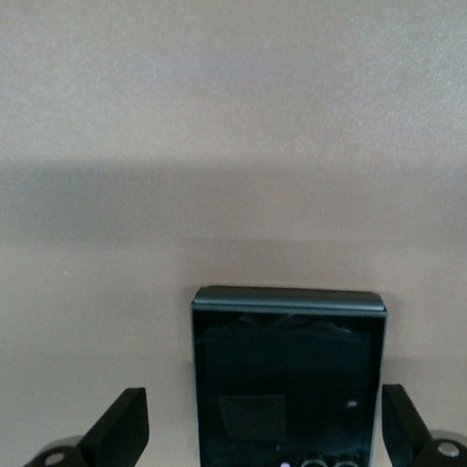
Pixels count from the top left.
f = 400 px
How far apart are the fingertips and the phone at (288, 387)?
0.020 m.
